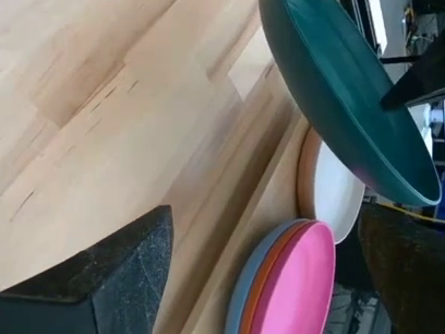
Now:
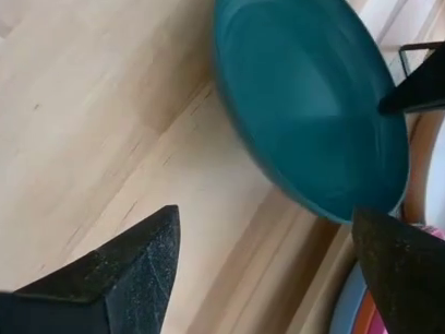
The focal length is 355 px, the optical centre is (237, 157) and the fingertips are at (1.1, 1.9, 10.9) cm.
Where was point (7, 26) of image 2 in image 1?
out of view
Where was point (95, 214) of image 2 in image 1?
out of view
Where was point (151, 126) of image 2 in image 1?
[51, 119]
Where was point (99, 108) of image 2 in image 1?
out of view
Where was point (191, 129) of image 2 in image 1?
[92, 124]
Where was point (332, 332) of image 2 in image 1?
[226, 316]
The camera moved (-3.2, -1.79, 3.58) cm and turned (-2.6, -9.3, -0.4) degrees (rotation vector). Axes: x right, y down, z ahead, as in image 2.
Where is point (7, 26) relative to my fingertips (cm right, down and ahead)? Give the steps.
Same point in image 1: out of view, so can't triangulate
Depth: about 15.7 cm
Right of the camera = (x - centre x) * depth / focal length = (7 - 237) * 15.7 / 355 = -10.2 cm
Down from the camera = (y - centre y) * depth / focal length = (26 - 157) * 15.7 / 355 = -5.8 cm
From the fingertips = (right, down, depth) - fingertips = (-10.2, -5.8, 15.7) - (1.1, 1.9, 10.9) = (-11.3, -7.7, 4.8) cm
Would closing now pinch that exact spot? no
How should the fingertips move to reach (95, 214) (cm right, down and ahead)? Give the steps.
Same point in image 1: out of view, so can't triangulate
Depth: about 19.8 cm
Right of the camera = (x - centre x) * depth / focal length = (95 - 237) * 19.8 / 355 = -7.9 cm
Down from the camera = (y - centre y) * depth / focal length = (214 - 157) * 19.8 / 355 = 3.2 cm
From the fingertips = (right, down, depth) - fingertips = (-7.9, 3.2, 19.8) - (1.1, 1.9, 10.9) = (-9.0, 1.3, 8.9) cm
Would closing now pinch that exact spot? no
